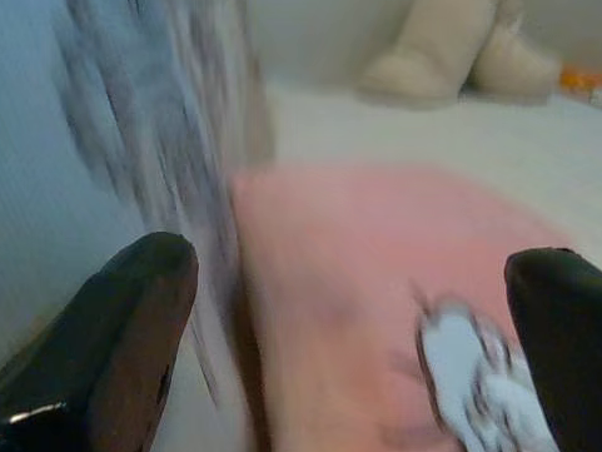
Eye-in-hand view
What distance separates the spot at (78,115) from the camera (millimeters)? Number only.
99
how far away is the spot at (78,115) from the spot at (481,416)
Report lengths in millimeters. Number only.
176
What distance is the spot at (481,416) from the camera at (millimeters)? Number only.
195
